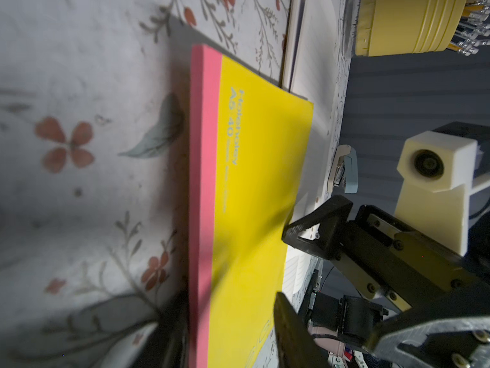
left-right and up-down from the gripper's centerline to the yellow notebook located at (250, 122) (cm; count right and up as positive):
(0.9, 6.6)
end effector approach offset of the yellow notebook located at (250, 122) (cm):
3.6
